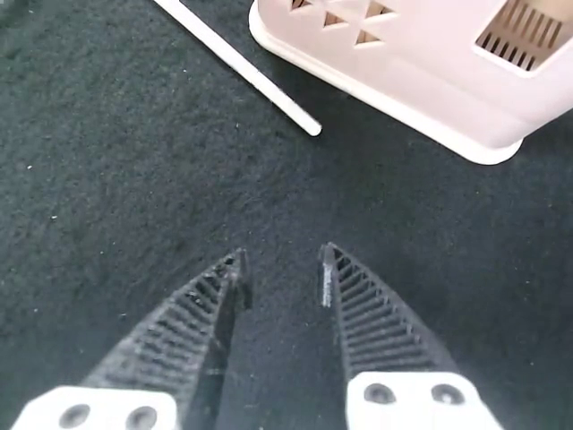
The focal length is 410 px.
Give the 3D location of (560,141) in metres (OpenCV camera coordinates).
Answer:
(0.131, -0.032, 0.192)

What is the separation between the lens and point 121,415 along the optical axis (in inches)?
3.05

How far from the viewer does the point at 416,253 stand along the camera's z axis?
0.174 meters

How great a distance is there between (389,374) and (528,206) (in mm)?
135

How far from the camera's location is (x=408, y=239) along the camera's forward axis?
0.175 metres

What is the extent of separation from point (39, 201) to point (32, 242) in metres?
0.017

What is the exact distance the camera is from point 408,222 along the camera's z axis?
177 millimetres

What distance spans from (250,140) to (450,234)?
0.097m

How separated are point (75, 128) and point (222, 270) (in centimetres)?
10.4

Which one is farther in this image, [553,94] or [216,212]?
[216,212]

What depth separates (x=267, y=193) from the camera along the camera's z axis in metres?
0.176

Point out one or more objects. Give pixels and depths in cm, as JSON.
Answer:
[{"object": "round loose chopstick", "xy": [242, 71], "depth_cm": 19.0}, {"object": "perforated beige plastic basket", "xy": [403, 64], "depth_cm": 16.0}, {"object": "fuzzy black worktop", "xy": [108, 178], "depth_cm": 17.4}]

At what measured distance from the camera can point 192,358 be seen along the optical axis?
9.3cm

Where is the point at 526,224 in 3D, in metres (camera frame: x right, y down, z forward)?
(0.108, 0.007, 0.180)

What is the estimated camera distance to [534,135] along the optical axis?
19.2 cm

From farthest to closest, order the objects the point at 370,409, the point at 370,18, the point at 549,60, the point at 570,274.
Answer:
the point at 570,274 > the point at 370,18 > the point at 549,60 > the point at 370,409

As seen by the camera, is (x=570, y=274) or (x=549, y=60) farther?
(x=570, y=274)

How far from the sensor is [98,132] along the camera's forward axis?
179 mm
